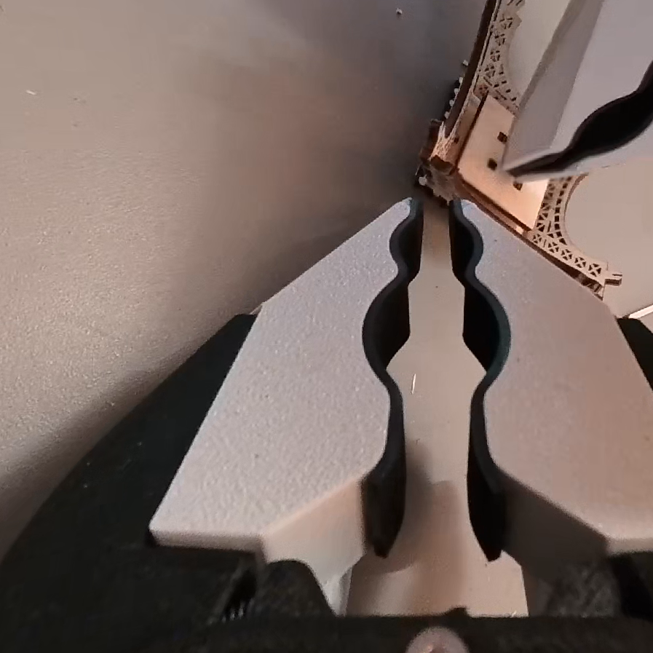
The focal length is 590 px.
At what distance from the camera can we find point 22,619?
0.067 metres

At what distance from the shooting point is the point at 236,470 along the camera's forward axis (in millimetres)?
76

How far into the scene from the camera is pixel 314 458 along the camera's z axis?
7.6 cm

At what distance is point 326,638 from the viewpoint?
0.056 meters

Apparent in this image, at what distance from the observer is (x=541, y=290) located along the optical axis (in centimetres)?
9.5

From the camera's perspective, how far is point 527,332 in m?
0.087
